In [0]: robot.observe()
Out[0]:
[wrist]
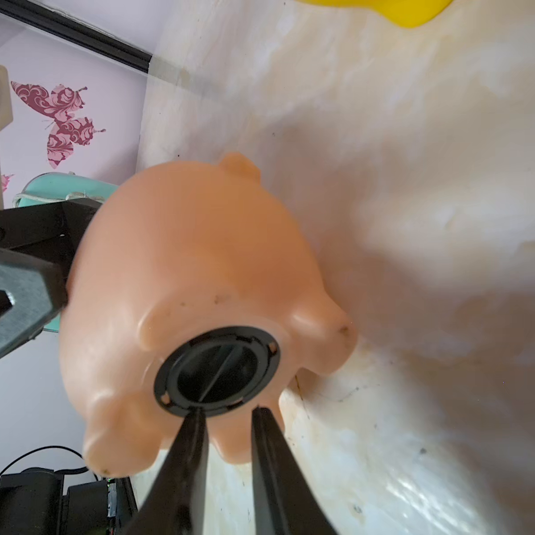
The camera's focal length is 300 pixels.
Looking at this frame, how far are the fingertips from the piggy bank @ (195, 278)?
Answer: Close to 48mm.
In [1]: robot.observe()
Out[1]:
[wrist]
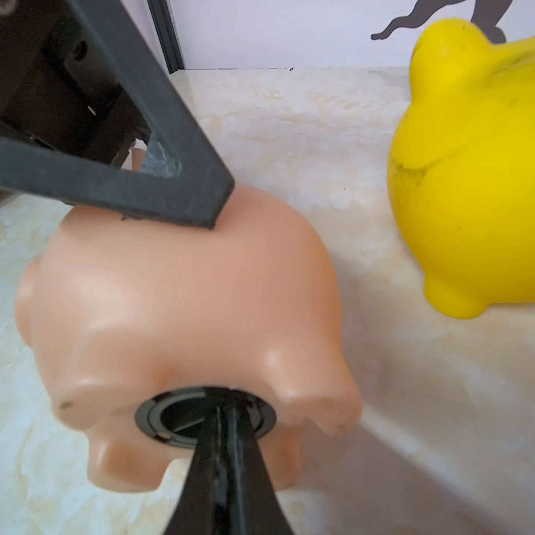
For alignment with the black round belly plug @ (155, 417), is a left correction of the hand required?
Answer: yes
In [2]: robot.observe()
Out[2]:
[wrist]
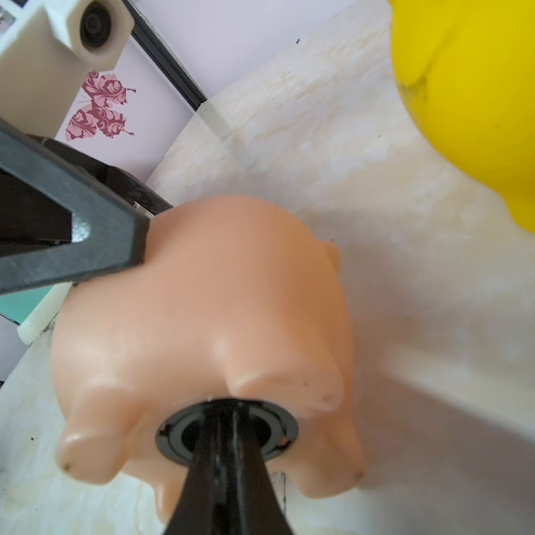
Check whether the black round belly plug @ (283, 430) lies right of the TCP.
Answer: yes
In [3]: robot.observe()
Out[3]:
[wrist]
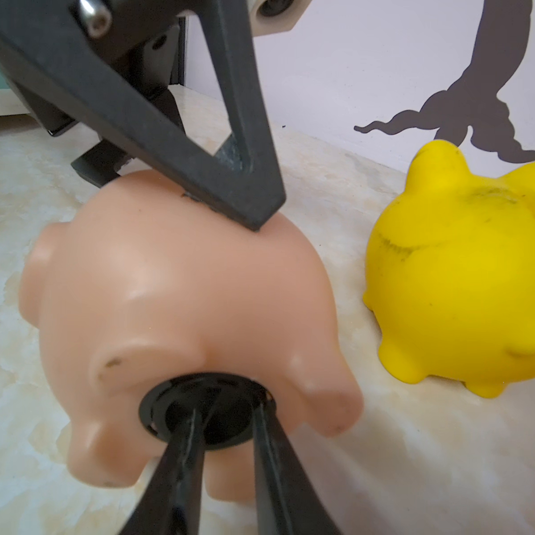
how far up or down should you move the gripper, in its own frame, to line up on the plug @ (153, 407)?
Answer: It's 15mm up.
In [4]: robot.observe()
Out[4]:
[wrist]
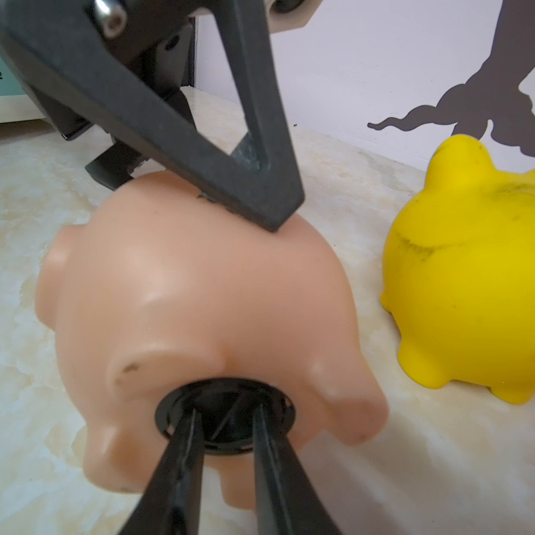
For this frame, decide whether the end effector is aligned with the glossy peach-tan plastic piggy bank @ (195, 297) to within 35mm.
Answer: no
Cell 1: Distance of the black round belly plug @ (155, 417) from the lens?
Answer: 89mm from the camera.
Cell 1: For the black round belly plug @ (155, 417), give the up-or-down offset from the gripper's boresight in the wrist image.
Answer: 9mm up relative to the gripper axis.
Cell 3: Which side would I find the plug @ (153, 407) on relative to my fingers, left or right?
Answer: My answer: left.
